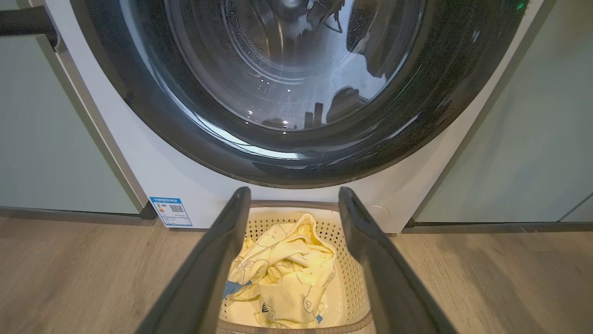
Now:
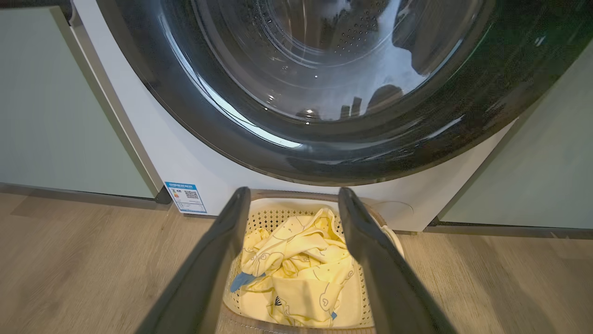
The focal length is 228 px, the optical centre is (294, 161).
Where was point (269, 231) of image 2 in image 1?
[254, 240]
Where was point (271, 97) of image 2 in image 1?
[250, 112]
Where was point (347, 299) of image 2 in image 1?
[331, 302]
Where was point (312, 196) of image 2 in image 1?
[292, 204]
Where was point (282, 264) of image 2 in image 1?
[267, 271]
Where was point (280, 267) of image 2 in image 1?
[266, 274]
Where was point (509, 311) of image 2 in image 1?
[485, 303]
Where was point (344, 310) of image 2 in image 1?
[329, 313]
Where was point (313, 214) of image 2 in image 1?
[295, 221]
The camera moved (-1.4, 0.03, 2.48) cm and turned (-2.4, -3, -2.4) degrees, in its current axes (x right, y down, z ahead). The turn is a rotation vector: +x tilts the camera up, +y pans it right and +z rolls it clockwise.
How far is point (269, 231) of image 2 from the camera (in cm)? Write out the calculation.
Match in image 1: (254, 240)
Lens distortion: small
Without the rotation = (254, 240) rotated by (2.4, 3, 2.4) degrees = (264, 227)
Shift in x = 264 − 269 = -5 px, too small to triangulate
Depth by eye ≈ 47.1 cm
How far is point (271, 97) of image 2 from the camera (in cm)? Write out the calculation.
Match in image 1: (250, 112)
Lens distortion: small
Without the rotation = (250, 112) rotated by (2.4, 3, 2.4) degrees = (264, 101)
Shift in x = 264 − 271 = -7 px, too small to triangulate
Depth by eye ≈ 31.2 cm
